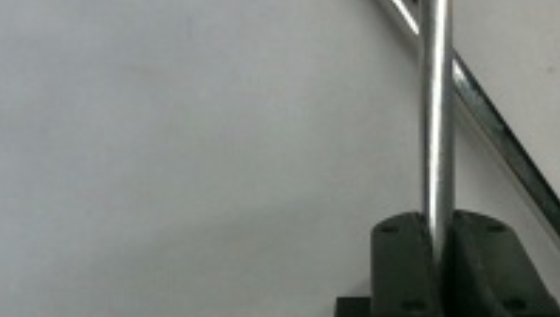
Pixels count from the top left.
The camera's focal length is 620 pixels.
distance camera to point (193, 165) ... 125 mm
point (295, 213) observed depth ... 123 mm
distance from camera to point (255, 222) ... 122 mm
